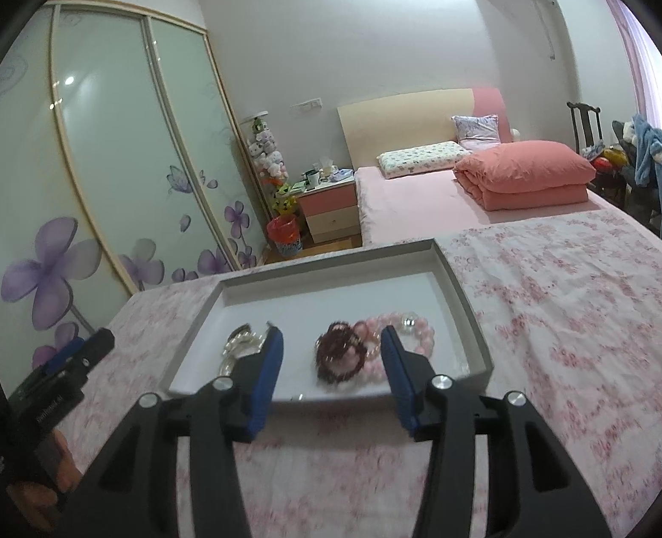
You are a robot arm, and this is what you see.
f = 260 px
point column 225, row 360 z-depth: 28.0 cm
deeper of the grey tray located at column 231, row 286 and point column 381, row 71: Point column 381, row 71
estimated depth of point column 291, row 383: 24.0 cm
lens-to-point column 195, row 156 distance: 143.2 cm
